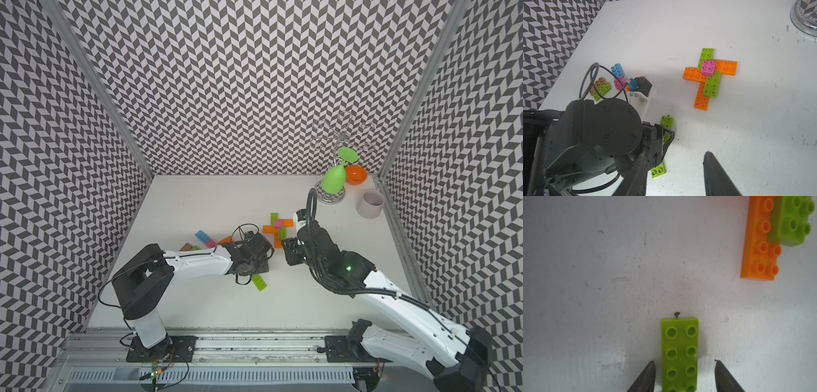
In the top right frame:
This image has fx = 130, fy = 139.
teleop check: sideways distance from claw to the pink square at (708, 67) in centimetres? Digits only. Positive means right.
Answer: 10.9
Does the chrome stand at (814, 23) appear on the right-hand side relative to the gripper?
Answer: Yes
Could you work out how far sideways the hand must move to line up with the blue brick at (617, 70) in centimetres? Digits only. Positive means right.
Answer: -15.5
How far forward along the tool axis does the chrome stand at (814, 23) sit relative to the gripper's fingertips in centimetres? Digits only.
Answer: 24.1
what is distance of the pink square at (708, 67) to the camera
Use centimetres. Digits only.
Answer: 31.9
